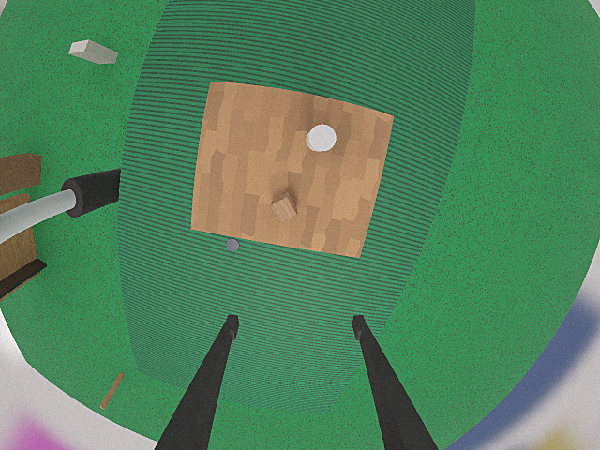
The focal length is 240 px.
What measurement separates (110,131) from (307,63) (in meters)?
1.448

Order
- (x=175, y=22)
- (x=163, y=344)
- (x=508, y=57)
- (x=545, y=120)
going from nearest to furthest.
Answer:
(x=175, y=22) → (x=163, y=344) → (x=508, y=57) → (x=545, y=120)

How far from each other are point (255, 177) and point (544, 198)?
7.802 feet

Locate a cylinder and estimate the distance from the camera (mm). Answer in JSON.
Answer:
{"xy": [321, 138], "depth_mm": 312}

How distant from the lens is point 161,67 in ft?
1.058

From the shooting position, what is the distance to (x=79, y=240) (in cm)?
130.0

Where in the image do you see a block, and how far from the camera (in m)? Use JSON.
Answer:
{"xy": [283, 207], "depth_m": 0.368}

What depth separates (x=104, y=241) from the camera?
131.0 centimetres

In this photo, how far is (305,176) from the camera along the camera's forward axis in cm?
39.4

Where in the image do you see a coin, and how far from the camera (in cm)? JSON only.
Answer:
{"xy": [232, 245], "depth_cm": 42.4}

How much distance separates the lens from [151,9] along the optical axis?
2.868 feet

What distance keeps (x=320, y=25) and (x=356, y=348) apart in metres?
0.670

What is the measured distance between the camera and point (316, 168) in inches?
15.37

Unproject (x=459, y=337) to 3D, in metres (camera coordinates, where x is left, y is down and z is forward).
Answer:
(-1.439, 1.017, 1.687)

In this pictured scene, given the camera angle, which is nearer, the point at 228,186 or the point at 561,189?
the point at 228,186

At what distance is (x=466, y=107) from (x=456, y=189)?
0.536 metres

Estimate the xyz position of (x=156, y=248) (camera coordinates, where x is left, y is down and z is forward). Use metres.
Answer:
(0.287, 0.048, 0.424)

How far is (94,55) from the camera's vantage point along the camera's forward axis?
0.775 metres

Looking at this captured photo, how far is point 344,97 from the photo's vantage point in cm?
35.6

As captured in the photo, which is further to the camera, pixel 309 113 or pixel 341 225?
pixel 341 225
